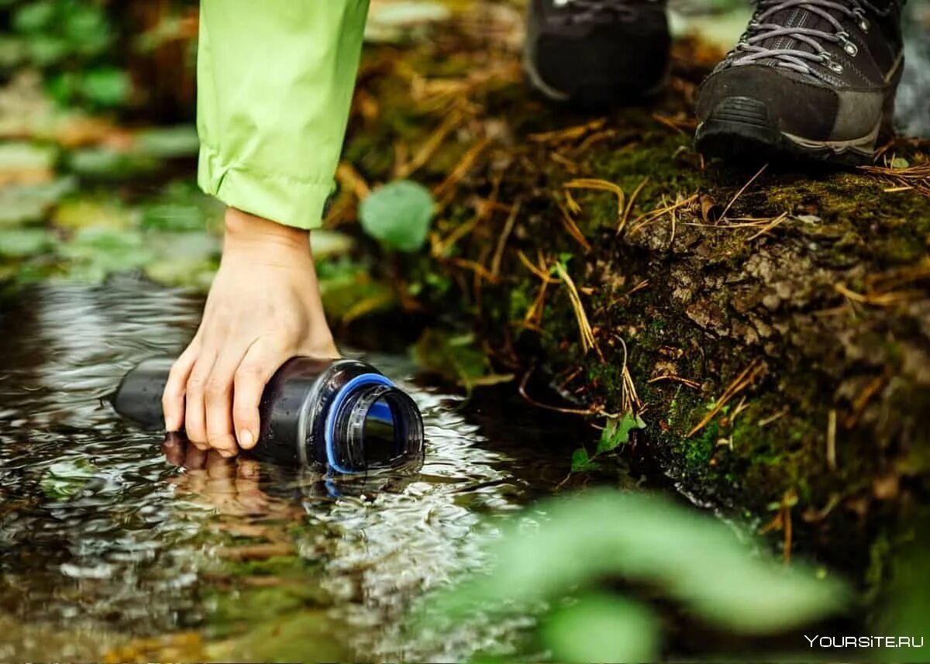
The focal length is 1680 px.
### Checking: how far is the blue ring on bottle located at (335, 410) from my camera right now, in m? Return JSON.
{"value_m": 1.13}

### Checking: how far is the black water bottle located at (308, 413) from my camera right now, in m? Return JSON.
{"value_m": 1.13}

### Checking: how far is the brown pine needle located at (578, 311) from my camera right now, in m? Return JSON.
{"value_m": 1.31}

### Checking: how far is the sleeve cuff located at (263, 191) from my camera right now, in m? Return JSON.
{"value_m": 1.18}

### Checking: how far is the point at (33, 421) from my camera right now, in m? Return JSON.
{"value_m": 1.25}

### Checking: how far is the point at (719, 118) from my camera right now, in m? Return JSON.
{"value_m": 1.14}

